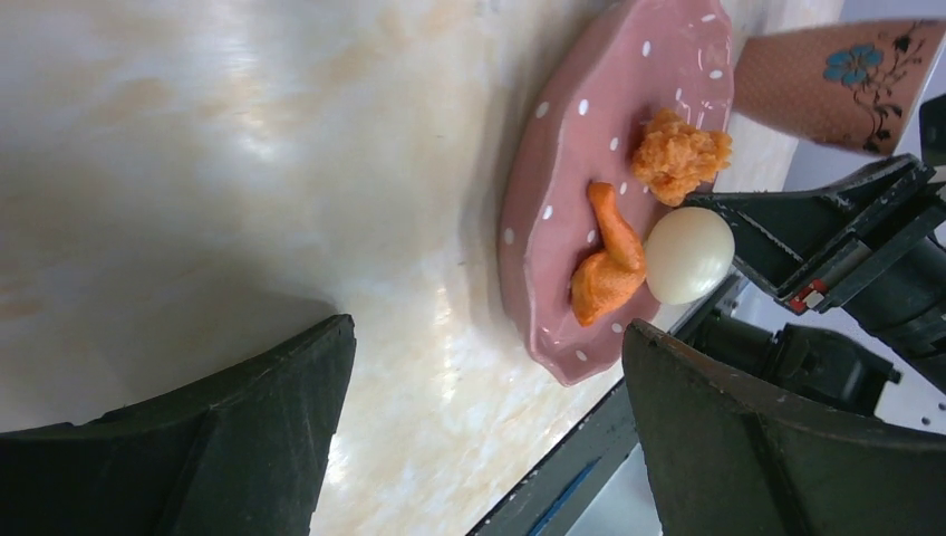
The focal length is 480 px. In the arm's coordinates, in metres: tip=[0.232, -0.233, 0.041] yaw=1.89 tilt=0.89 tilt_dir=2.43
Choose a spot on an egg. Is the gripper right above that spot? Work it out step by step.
Egg: pixel (691, 245)
Going straight down, the gripper lands at: (410, 293)
Offset right in the picture ≈ 0.163 m
Offset up in the picture ≈ -0.021 m, ignoring height (the point only appears above the landing spot because of the viewpoint)
Picture right, in the arm's axes = (cos(yaw), sin(yaw)) = (cos(1.89), sin(1.89)) = (-0.314, 0.949)
Picture up, in the arm's axes = (-sin(yaw), cos(yaw)) = (-0.949, -0.314)
Move = offset right × picture right + offset up × picture up = 0.163 × (-0.314, 0.949) + (-0.021) × (-0.949, -0.314) = (-0.031, 0.161) m
Goal = tip + move = (0.232, -0.233) + (-0.031, 0.161) = (0.201, -0.072) m
Distance to move = √((-0.031)² + 0.161²) = 0.164 m
Lined up (within 0.02 m)? 0.164 ≥ 0.02, so no
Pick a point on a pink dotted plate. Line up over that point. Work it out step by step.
Pink dotted plate: pixel (645, 64)
Going straight down, the gripper lands at: (410, 293)
Offset right in the picture ≈ 0.135 m
Offset up in the picture ≈ 0.070 m
Picture right, in the arm's axes = (cos(yaw), sin(yaw)) = (cos(1.89), sin(1.89)) = (-0.314, 0.949)
Picture up, in the arm's axes = (-sin(yaw), cos(yaw)) = (-0.949, -0.314)
Move = offset right × picture right + offset up × picture up = 0.135 × (-0.314, 0.949) + 0.070 × (-0.949, -0.314) = (-0.109, 0.106) m
Goal = tip + move = (0.232, -0.233) + (-0.109, 0.106) = (0.123, -0.127) m
Distance to move = √((-0.109)² + 0.106²) = 0.152 m
Already lined up (within 0.02 m)? 0.152 ≥ 0.02, so no
